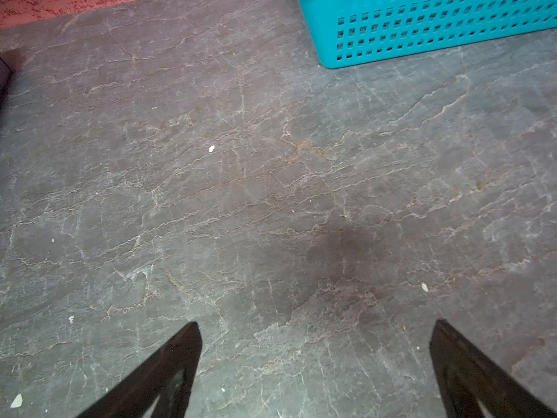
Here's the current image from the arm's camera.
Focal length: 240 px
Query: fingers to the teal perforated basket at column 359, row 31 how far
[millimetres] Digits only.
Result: 241
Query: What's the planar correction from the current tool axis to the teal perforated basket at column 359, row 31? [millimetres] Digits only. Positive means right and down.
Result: (42, -125)
